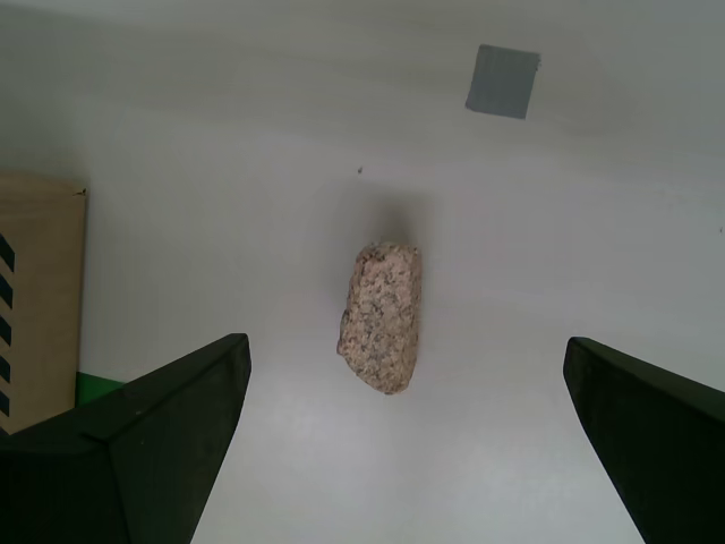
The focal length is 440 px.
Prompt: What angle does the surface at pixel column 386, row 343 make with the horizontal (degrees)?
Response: 40

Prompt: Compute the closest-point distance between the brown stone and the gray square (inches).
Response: 2.4

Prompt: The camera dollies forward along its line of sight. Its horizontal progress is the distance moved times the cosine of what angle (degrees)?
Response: 78

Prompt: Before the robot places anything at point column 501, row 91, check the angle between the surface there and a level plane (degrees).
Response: 0

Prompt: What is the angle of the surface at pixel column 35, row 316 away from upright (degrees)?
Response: 2

